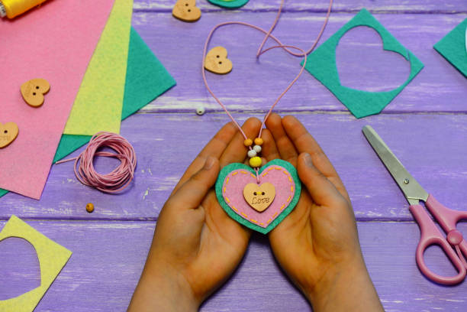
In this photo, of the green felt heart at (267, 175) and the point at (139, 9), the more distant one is the point at (139, 9).
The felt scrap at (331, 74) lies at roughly 446 millimeters from the camera.
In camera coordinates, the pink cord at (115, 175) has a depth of 405 millimeters.
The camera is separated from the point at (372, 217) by 409 millimeters.
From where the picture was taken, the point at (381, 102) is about 438 millimeters away.
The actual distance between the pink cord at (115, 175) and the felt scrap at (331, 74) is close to 173 millimeters.
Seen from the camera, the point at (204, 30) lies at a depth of 461 millimeters.
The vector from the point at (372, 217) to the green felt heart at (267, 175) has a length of 78 millimeters.
